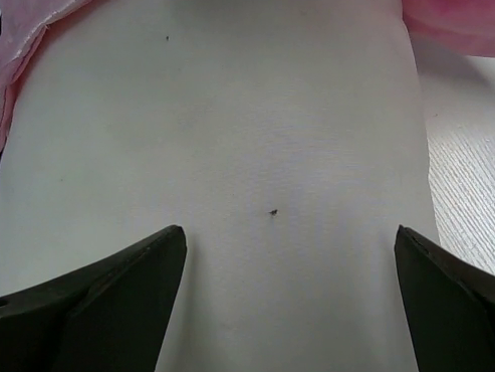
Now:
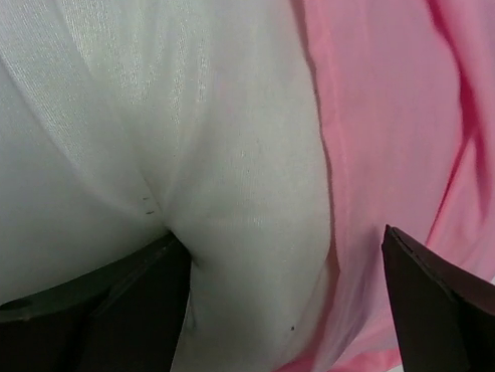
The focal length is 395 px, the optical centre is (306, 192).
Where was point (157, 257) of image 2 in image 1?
on the gripper
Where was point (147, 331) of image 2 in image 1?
on the gripper
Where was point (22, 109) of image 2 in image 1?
out of view
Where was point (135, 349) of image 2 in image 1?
on the gripper
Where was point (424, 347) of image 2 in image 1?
on the gripper
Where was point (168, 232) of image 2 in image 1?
on the gripper
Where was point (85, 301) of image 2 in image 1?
on the gripper
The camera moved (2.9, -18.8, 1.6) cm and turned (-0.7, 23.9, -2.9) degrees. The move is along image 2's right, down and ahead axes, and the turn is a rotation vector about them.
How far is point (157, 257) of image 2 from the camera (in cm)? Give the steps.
In image 1: it moves with the camera, so can't triangulate
Depth by eye ≈ 11.0 cm
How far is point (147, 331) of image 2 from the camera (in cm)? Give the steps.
In image 1: it moves with the camera, so can't triangulate
Depth by eye ≈ 10.3 cm
